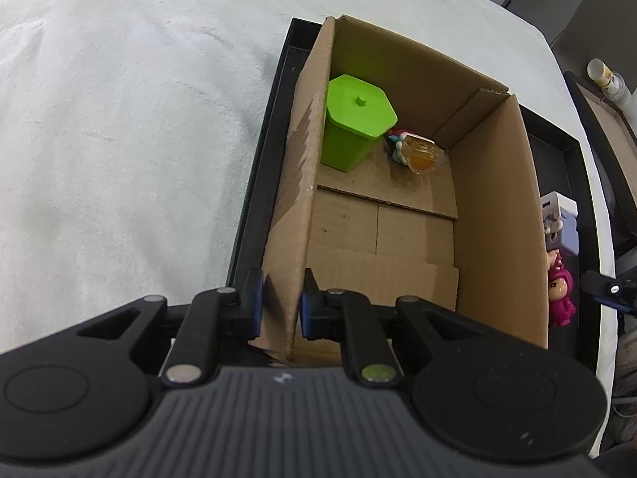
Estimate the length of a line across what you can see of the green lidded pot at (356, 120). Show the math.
Actual size: about 6.1 cm
Edge pixels: (355, 166), (364, 81)
Size in pixels = sqrt((364 - 355)^2 + (166 - 81)^2) = 85 px
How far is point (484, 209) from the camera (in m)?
0.21
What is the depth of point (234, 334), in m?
0.09
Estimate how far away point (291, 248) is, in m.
0.14
